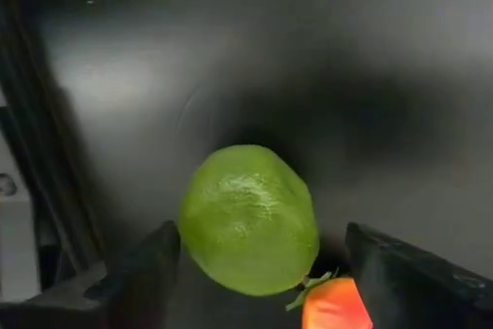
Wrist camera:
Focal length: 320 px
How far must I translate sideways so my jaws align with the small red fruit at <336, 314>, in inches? I'd say 1.1 inches right.
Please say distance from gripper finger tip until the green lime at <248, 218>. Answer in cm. Distance is 1.6 centimetres.
